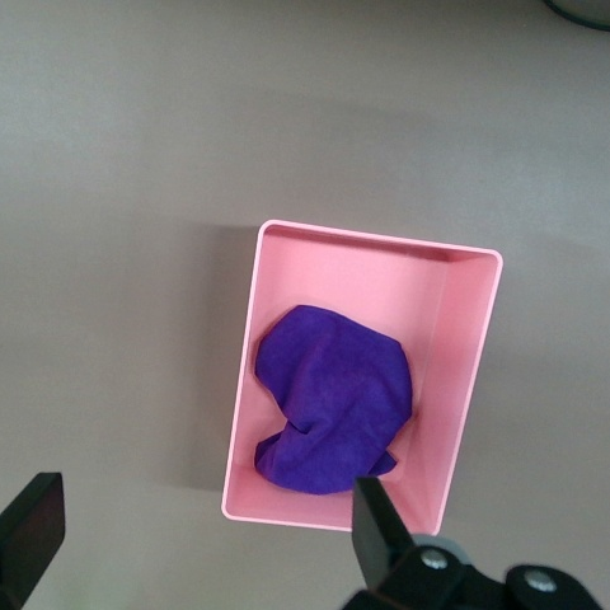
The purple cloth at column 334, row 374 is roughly 16.2 centimeters across.
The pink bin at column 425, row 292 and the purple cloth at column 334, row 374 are 14.5 centimeters apart.
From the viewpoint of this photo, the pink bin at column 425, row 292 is 58.3 centimeters away.
